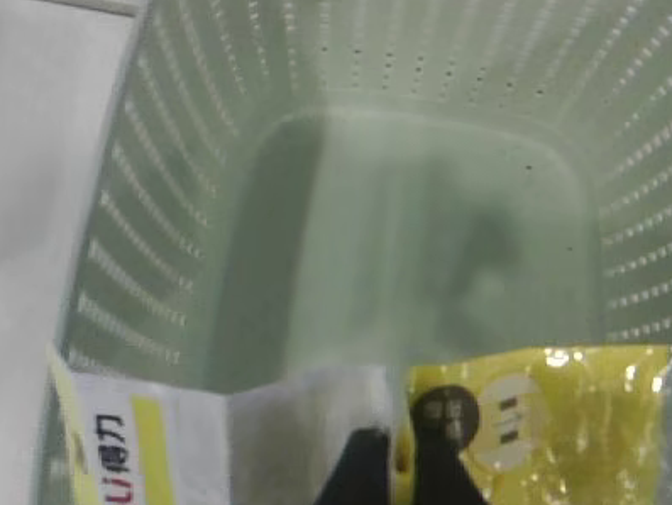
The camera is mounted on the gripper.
distance from camera to the basket floor seen at 413,227 = 273 mm
the point at 550,482 range from camera = 122 mm
which farther the point at 373,95 or the point at 562,46 = the point at 373,95
range the point at 654,432 to the basket floor seen at 413,227 = 157 mm
lens-to-point at 593,180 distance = 264 mm
the point at 627,493 camera distance = 122 mm
